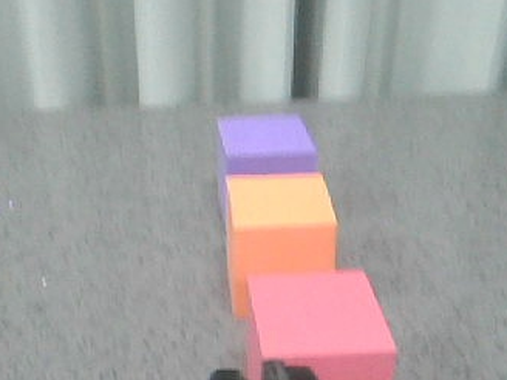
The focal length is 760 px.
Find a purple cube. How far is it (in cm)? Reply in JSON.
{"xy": [268, 142], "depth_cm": 50.5}
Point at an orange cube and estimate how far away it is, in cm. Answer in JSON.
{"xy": [282, 227], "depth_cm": 41.1}
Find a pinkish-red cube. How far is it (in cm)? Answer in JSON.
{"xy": [316, 320], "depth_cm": 34.3}
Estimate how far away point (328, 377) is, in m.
0.33
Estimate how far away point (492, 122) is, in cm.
69.0
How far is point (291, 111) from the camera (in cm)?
70.1
